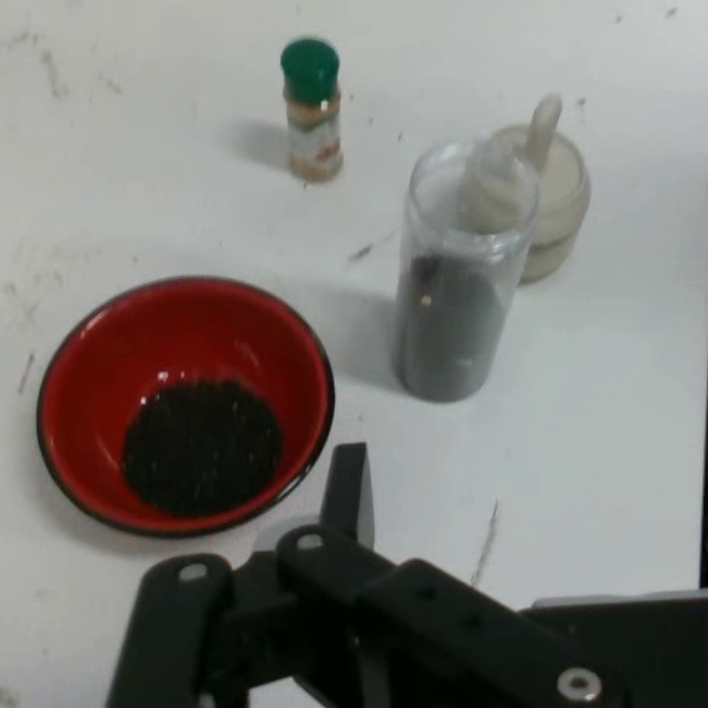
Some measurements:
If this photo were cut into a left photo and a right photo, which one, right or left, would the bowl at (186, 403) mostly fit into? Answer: left
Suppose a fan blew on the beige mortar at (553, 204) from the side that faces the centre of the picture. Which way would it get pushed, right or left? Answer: right
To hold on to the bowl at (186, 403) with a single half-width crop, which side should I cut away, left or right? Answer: right
